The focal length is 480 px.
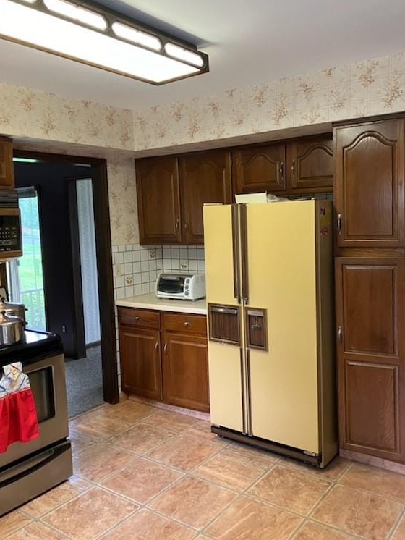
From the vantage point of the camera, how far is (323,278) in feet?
9.55

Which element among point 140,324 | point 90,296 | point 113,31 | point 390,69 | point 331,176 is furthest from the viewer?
point 90,296

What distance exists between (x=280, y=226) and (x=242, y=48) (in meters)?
1.04

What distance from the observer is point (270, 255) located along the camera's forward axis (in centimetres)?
299

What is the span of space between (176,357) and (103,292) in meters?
0.89

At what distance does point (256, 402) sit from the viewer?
3.19 m

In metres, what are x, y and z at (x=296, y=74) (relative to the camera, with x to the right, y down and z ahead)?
(0.59, -1.23, 2.98)

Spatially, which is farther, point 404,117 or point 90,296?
point 90,296

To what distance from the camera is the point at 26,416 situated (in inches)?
104

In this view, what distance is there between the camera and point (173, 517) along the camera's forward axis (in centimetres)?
257

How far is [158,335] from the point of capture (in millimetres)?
3889

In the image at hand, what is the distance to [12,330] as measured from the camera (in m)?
2.79

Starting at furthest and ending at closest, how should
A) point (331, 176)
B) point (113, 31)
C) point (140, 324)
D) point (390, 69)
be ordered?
point (140, 324) → point (331, 176) → point (390, 69) → point (113, 31)

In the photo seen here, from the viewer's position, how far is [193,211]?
155 inches

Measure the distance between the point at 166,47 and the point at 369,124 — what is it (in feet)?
4.37

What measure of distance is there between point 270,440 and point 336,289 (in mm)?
1093

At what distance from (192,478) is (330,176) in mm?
2140

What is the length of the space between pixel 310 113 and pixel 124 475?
2.56 meters

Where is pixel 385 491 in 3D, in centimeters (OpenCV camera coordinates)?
(105, 127, 273)

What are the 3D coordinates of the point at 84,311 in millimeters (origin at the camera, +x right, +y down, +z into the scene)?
(-1436, 505, 5795)

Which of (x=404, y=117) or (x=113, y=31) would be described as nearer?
(x=113, y=31)

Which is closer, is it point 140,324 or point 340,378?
point 340,378

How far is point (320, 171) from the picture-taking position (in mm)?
3227
